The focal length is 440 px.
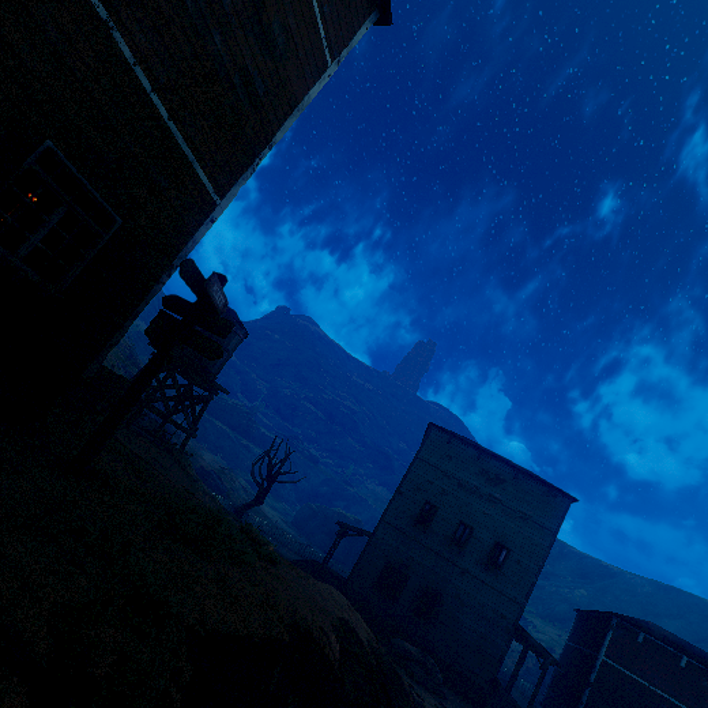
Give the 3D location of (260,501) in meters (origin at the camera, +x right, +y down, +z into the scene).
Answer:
(-6.11, 9.65, 27.13)

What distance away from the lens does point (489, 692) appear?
19850mm

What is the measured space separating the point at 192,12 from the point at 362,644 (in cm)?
1058

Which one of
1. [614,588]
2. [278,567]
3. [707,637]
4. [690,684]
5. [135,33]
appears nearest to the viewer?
[135,33]

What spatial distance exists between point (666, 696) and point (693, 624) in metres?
51.7

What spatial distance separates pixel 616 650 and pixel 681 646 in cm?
311

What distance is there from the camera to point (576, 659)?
80.2 feet

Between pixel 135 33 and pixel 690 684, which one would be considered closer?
pixel 135 33

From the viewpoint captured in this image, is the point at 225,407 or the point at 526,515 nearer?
the point at 526,515

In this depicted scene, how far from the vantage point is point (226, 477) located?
41.2 meters

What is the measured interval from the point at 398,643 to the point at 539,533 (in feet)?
31.3

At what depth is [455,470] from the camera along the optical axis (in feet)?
79.6

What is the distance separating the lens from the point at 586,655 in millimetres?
23261

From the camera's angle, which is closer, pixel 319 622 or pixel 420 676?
pixel 319 622

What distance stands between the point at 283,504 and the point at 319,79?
66561 mm

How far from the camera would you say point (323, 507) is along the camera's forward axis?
5537cm

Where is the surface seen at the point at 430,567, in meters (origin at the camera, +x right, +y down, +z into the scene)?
(3.92, 11.17, 22.25)

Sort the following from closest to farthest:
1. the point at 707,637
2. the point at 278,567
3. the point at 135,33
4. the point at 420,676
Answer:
the point at 135,33 → the point at 278,567 → the point at 420,676 → the point at 707,637

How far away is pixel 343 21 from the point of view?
9.50 m

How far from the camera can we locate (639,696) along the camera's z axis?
20.5m

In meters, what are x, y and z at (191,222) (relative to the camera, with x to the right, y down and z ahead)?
(-2.96, -2.33, 7.84)

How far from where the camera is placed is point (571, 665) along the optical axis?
81.6ft

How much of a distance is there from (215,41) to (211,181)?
6.68 feet
